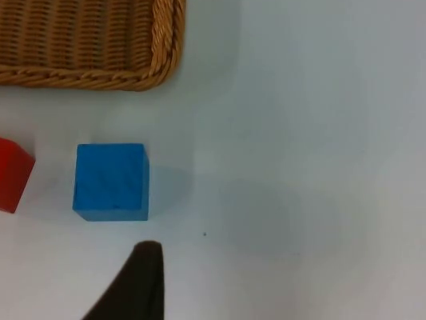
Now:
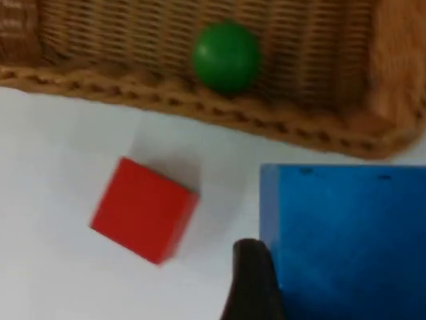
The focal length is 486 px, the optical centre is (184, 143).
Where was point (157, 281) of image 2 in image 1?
[4, 234]
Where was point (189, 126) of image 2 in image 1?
[23, 109]
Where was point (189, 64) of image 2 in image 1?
[16, 59]
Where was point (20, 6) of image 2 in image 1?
out of view
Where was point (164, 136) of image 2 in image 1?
[2, 119]
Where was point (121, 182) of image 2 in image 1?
out of view
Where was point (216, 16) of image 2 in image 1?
[35, 22]
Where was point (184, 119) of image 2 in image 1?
[18, 104]
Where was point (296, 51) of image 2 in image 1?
[100, 40]
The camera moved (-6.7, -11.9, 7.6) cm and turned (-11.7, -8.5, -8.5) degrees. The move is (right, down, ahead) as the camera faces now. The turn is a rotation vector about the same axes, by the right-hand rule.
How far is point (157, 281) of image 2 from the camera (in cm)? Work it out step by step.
Same point in image 1: (4, 234)
Lens distortion: small
With the camera's turn undone = (4, 234) rotated by (11.7, 8.5, 8.5) degrees = (80, 111)
Shift in y = 111 - 281 = -170 px
Pixels from centre = 111 - 143 = -32 px
Depth = (focal length * move down - pixels from centre * move ahead) / shift = (486 * (-11.9) - (-32) * 7.6) / (-170) = (-5783.4 - (-243.2)) / (-170) = -5540.2 / (-170) = 32.6 cm
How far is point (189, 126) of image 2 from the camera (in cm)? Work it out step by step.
Same point in image 1: (23, 109)
Lens distortion: small
With the camera's turn undone = (23, 109) rotated by (11.7, 8.5, 8.5) degrees = (109, -9)
Shift in y = -9 - 126 = -135 px
Pixels from centre = -9 - 143 = -152 px
Depth = (focal length * move down - pixels from centre * move ahead) / shift = (486 * (-11.9) - (-152) * 7.6) / (-135) = (-5783.4 - (-1155.2)) / (-135) = -4628.2 / (-135) = 34.3 cm
